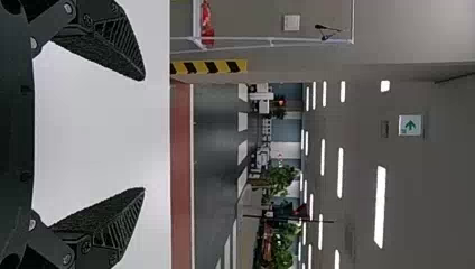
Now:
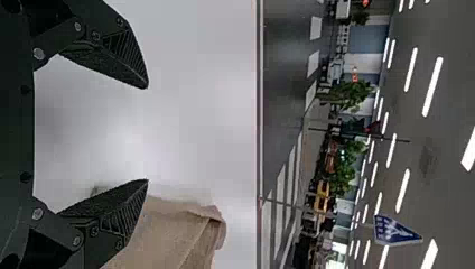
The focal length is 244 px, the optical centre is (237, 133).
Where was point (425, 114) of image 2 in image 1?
[339, 196]
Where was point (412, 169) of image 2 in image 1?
[340, 250]
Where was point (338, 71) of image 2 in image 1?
[266, 157]
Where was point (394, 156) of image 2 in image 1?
[324, 237]
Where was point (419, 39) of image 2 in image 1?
[324, 133]
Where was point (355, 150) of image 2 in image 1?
[290, 233]
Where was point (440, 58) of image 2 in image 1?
[341, 148]
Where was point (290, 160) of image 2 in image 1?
[226, 252]
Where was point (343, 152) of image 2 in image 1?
[279, 237]
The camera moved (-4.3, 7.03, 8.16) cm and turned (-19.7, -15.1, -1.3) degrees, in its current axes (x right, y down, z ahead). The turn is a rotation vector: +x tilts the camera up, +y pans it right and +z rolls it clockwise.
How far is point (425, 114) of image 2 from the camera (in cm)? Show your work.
In image 1: (339, 196)
Lens distortion: small
Without the rotation = (339, 196) rotated by (19.7, 15.1, 1.3) degrees = (420, 117)
Shift in x = 420 - 425 = -5 px, too small to triangulate
Depth ≈ 530.7 cm
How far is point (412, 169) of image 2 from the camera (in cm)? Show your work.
In image 1: (340, 250)
Lens distortion: small
Without the rotation = (340, 250) rotated by (19.7, 15.1, 1.3) degrees = (409, 171)
Shift in x = 409 - 412 = -3 px, too small to triangulate
Depth ≈ 561.8 cm
